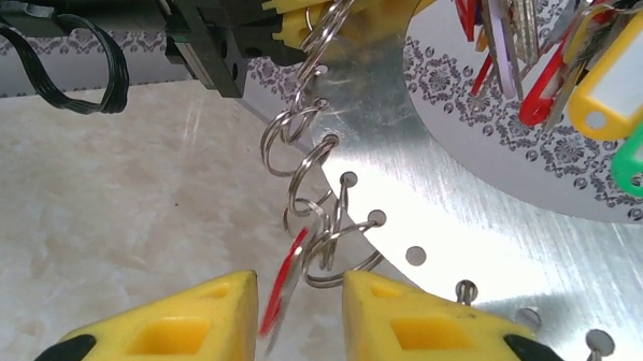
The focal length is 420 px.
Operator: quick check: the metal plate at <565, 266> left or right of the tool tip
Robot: right
